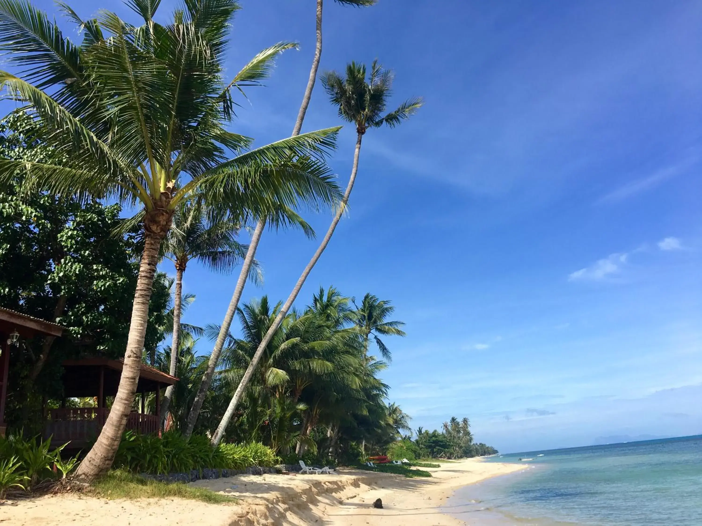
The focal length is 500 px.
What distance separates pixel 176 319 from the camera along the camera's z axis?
60.0ft

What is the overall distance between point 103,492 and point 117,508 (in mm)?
771

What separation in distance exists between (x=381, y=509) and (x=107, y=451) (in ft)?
31.7

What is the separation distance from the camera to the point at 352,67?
68.3 ft

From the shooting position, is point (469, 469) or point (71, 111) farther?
point (469, 469)

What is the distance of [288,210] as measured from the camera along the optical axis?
10117 millimetres

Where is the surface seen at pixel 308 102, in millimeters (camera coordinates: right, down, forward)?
(-1464, -5468, 17141)

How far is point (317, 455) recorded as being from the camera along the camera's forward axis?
27.2 meters

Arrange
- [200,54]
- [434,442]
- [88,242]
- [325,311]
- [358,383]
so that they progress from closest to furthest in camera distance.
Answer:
[200,54] → [88,242] → [358,383] → [325,311] → [434,442]

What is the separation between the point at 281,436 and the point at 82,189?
47.4 ft

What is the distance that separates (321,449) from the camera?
33.6m

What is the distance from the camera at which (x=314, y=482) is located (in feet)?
52.5

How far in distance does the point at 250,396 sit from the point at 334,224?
8.10 m

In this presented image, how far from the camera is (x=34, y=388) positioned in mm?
11805

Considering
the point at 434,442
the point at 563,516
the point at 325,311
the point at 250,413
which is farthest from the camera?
the point at 434,442

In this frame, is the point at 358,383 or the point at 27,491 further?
the point at 358,383

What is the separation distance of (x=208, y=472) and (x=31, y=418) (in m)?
4.31

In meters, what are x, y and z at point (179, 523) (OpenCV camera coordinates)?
(-2.51, 3.82, 7.36)

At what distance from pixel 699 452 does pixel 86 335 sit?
74355 mm

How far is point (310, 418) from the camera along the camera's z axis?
28.1 m

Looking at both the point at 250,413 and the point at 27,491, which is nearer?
the point at 27,491

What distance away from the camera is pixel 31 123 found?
11.6 m

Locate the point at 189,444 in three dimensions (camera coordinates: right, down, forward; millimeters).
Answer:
(-4163, 4689, 12992)
